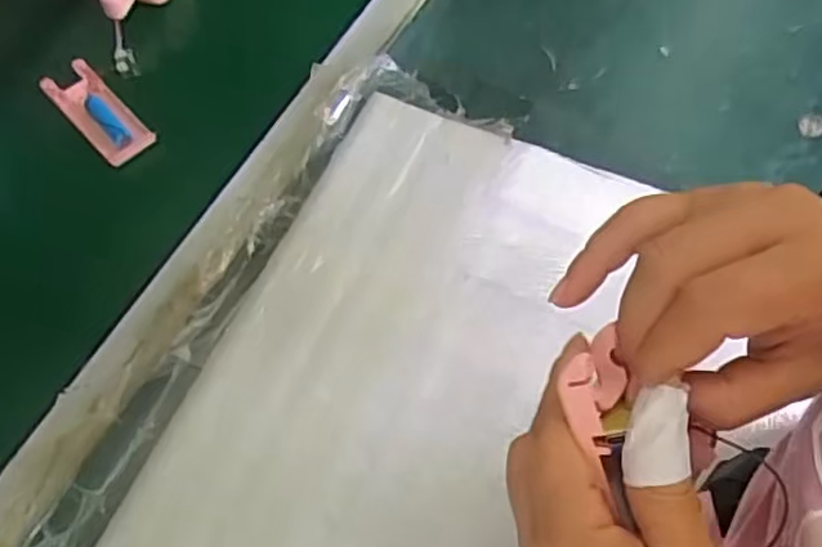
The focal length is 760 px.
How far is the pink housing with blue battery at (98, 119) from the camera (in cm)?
59.4
